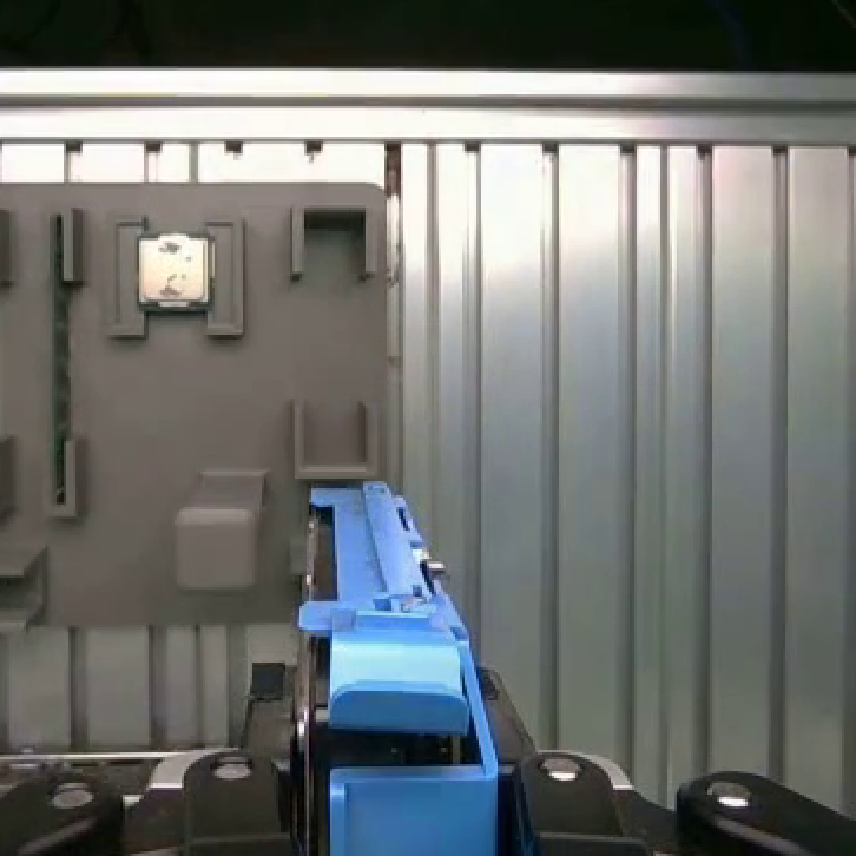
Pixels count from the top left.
> Hmm, which would you say is smaller in real life, the grey box near 178,347 or the square silver processor chip?
[A] the square silver processor chip
[B] the grey box
A
> To place the grey box near 178,347 at the horizontal centre of the image, should we move it left or right?
[A] left
[B] right
B
